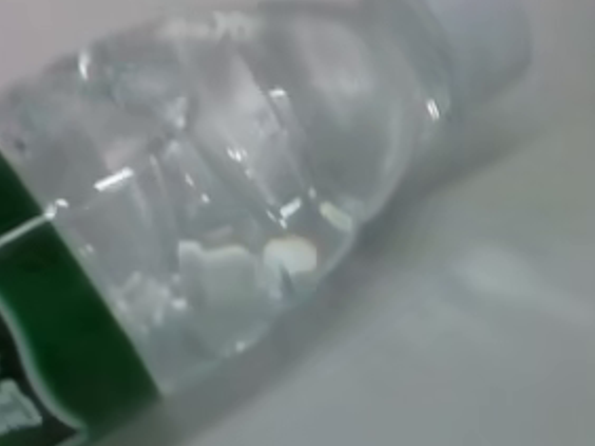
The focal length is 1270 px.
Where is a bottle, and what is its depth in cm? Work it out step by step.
Pixel: (26, 277)
Opposite edges: (13, 87), (195, 377)
Size in pixels = √((195 − 13)² + (377 − 87)²) = 342 px
Physical size ≈ 5.7 cm
Depth = focal length × physical size ÷ size in pixels = 1270 × 5.7 ÷ 342 = 21.2 cm
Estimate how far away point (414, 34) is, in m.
0.237
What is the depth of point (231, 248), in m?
0.223
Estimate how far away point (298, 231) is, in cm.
23.1
